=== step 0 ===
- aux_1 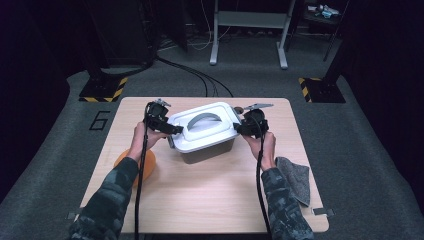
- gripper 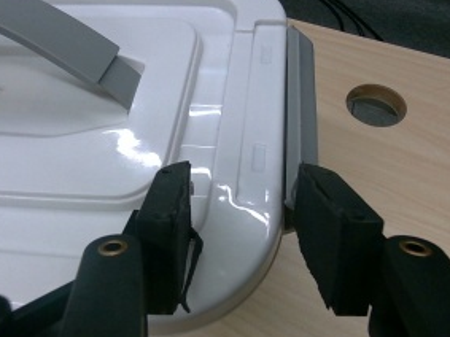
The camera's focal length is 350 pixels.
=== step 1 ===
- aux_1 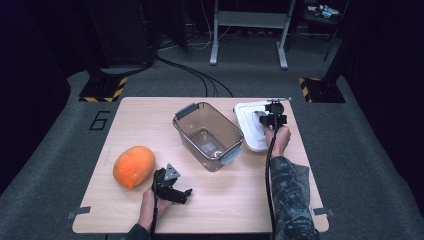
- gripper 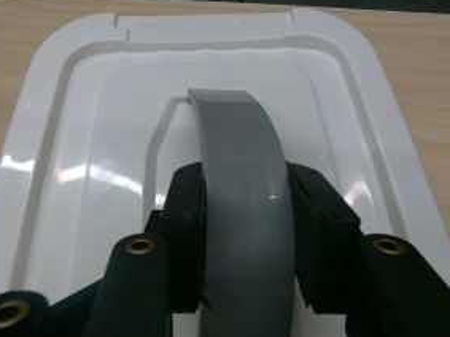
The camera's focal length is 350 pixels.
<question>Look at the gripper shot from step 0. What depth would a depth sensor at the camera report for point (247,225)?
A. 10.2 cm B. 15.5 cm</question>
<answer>A.</answer>
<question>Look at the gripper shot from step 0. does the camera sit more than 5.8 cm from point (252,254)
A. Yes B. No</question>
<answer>A.</answer>
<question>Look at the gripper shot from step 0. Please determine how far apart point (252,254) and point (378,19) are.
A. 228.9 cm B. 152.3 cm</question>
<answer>B.</answer>
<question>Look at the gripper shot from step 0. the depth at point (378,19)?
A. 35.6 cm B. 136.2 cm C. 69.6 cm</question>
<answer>B.</answer>
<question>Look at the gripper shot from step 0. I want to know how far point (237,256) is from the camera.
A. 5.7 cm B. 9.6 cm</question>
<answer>B.</answer>
